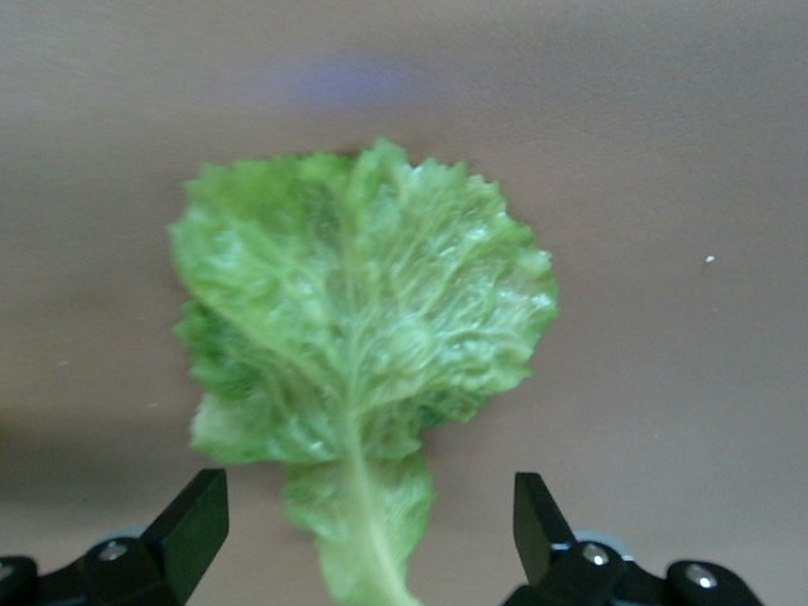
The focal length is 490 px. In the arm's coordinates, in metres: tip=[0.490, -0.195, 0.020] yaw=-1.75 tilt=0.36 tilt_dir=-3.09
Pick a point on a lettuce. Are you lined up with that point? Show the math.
Lettuce: pixel (371, 293)
Where the gripper would land: (374, 482)
Gap right in the picture: about 0.001 m
Gap up in the picture: about 0.066 m
Picture right, in the arm's axes = (cos(yaw), sin(yaw)) = (cos(-1.75), sin(-1.75)) = (-0.178, -0.984)
Picture up, in the arm's axes = (-sin(yaw), cos(yaw)) = (0.984, -0.178)
Move = gap right * picture right + gap up * picture up = 0.001 * (-0.178, -0.984) + 0.066 * (0.984, -0.178) = (0.065, -0.013) m
New position = tip + move = (0.490, -0.195) + (0.065, -0.013) = (0.555, -0.208) m
Length of the move = sqrt(0.065^2 + (-0.013)^2) = 0.066 m
Lined up (within 0.02 m)? 0.066 >= 0.02, so no
